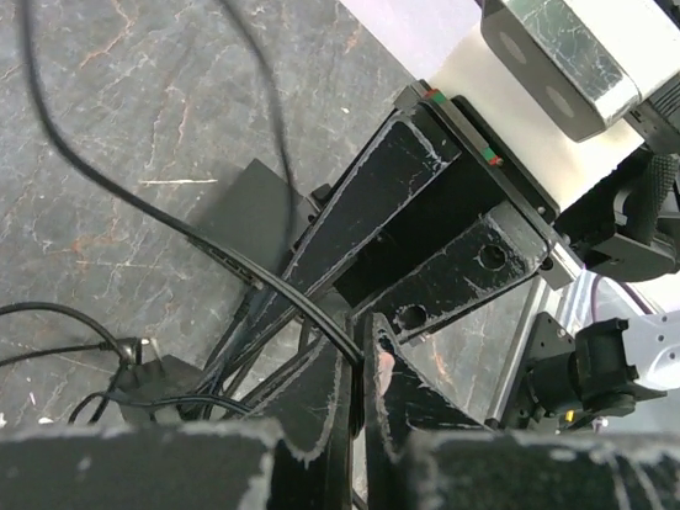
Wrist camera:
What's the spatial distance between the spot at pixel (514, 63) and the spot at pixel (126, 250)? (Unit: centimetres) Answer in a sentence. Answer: The Euclidean distance from the spot at pixel (514, 63) to the spot at pixel (126, 250) measures 37.5cm.
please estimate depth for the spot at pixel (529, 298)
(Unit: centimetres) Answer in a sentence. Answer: The distance between the lens and the spot at pixel (529, 298) is 67.6cm.
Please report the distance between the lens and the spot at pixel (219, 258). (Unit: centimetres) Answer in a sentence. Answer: The distance from the camera to the spot at pixel (219, 258) is 47.3cm.
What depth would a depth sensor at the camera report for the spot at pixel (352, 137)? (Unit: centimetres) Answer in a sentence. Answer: Looking through the camera, the spot at pixel (352, 137) is about 61.9cm away.
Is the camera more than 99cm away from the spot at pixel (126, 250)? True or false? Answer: false
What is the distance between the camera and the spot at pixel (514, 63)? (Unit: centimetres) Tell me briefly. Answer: The depth of the spot at pixel (514, 63) is 13.2cm.
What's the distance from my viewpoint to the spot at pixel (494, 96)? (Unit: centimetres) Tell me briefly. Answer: The scene depth at the spot at pixel (494, 96) is 15.7cm.
